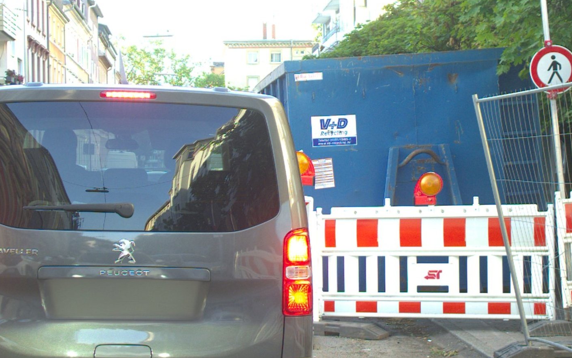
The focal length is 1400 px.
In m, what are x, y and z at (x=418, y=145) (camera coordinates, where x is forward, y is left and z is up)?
(13.90, -1.31, 0.33)

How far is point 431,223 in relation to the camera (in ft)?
40.6

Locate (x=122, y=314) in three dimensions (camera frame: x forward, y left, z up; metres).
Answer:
(6.30, 0.74, -0.61)

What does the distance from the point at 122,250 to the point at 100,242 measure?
4.2 inches

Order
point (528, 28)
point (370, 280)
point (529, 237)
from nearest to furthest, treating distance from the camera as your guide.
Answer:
point (529, 237)
point (370, 280)
point (528, 28)

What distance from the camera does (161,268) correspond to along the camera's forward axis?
629 centimetres

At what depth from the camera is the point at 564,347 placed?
10719 millimetres

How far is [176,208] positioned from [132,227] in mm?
268

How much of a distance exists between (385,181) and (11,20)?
39902 mm

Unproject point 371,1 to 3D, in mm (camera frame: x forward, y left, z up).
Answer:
(73250, -4478, 9184)

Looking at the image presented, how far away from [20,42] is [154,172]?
50741 mm

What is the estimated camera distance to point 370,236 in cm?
1255

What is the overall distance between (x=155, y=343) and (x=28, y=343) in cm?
57

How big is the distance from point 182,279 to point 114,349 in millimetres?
439

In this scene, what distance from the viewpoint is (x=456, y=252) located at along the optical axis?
487 inches

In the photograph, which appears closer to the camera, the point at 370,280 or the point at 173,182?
the point at 173,182

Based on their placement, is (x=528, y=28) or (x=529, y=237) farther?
(x=528, y=28)

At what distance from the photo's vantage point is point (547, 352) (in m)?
10.2

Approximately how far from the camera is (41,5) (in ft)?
209

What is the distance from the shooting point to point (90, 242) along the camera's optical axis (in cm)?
627

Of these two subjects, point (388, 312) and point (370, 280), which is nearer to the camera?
point (388, 312)

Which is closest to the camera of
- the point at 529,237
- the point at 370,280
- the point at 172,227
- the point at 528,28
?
the point at 172,227

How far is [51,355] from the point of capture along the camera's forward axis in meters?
6.26
